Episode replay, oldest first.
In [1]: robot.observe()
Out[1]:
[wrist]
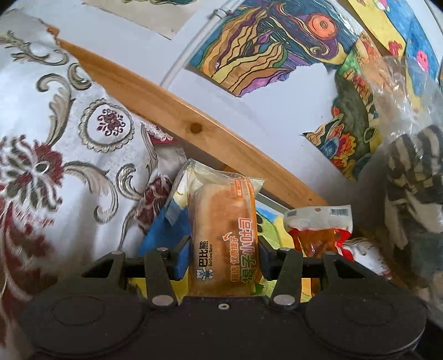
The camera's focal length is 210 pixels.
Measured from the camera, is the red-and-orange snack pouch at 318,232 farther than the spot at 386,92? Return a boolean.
false
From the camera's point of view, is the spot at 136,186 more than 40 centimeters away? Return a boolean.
false
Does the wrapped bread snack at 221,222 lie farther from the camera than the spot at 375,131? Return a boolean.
false
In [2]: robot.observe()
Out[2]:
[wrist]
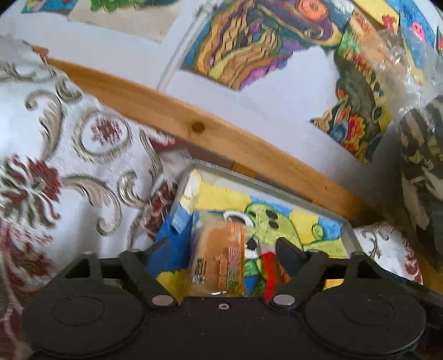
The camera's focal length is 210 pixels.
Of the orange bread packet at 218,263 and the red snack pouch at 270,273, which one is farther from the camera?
the red snack pouch
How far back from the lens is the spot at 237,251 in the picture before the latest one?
It's 13.5 centimeters away.
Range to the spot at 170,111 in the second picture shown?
About 30.7 centimeters from the camera.
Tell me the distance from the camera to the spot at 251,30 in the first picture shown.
32.2 centimeters, roughly.
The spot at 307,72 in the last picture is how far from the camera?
Roughly 36.2 centimeters from the viewpoint.
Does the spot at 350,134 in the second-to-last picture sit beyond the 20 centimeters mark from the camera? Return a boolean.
true
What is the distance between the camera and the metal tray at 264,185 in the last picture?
The camera is 36.7 centimeters from the metal tray at 264,185 in the last picture.
